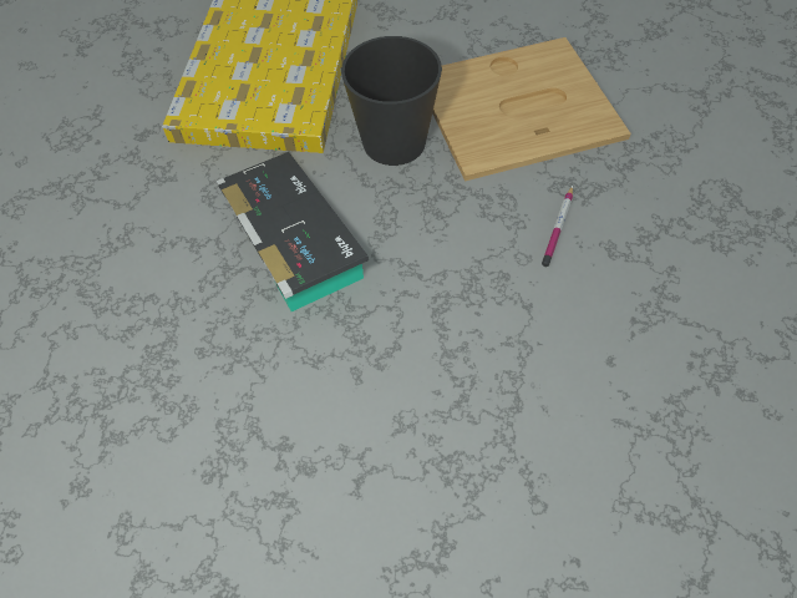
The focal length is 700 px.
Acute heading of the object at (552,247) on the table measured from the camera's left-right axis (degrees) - 68°
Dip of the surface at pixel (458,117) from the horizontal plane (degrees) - 0°
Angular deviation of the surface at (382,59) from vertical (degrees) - 9°
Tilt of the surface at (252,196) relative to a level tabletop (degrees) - 12°
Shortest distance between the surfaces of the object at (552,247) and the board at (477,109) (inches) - 1.6 in
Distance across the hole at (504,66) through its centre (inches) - 1.2 in
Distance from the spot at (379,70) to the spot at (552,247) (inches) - 9.4 in
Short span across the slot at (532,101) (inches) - 1.0 in
